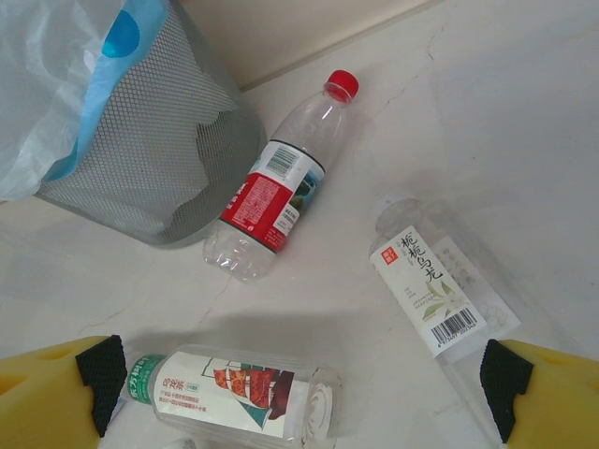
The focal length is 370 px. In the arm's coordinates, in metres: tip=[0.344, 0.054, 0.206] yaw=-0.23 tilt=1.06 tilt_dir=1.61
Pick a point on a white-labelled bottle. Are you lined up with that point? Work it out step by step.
White-labelled bottle: pixel (244, 242)
Where the gripper would land, going straight down: (425, 407)
Gap right in the image ≈ -0.122 m
Gap up in the image ≈ 0.127 m
Image right, in the arm's axes = (cos(yaw), sin(yaw)) = (cos(-0.23), sin(-0.23)) = (0.974, -0.228)
Image up, in the arm's axes = (-sin(yaw), cos(yaw)) = (0.228, 0.974)
Move = gap right × image right + gap up × image up = -0.122 × (0.974, -0.228) + 0.127 × (0.228, 0.974) = (-0.090, 0.152) m
Goal = tip + move = (0.344, 0.054) + (-0.090, 0.152) = (0.254, 0.206) m
Length of the move = √((-0.090)² + 0.152²) = 0.177 m
Lined up (within 0.02 m)? 0.177 ≥ 0.02, so no
